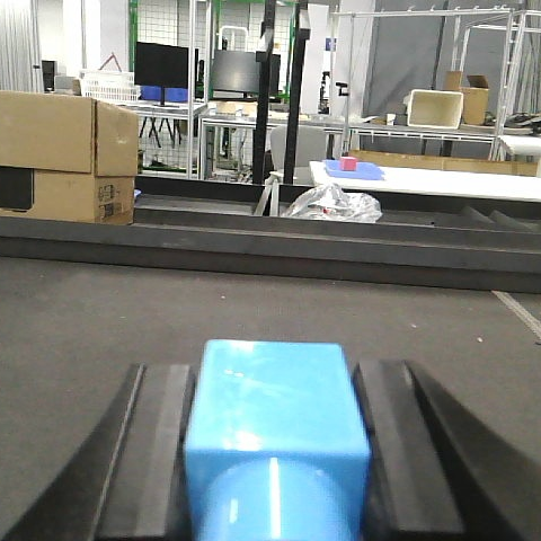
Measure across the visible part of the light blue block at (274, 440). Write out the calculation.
Actual size ≈ 2.8 cm
Opposite edges: (185, 440), (369, 440)
Size in pixels = 369 - 185 = 184 px
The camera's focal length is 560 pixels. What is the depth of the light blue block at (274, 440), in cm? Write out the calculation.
Depth = focal length × actual size / size in pixels = 560 × 2.8 / 184 = 8.5 cm
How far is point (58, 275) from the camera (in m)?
0.952
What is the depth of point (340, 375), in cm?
10.3
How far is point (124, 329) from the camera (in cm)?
78.2
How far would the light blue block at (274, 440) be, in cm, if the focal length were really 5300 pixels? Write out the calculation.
Depth = focal length × actual size / size in pixels = 5300 × 2.8 / 184 = 80.7 cm
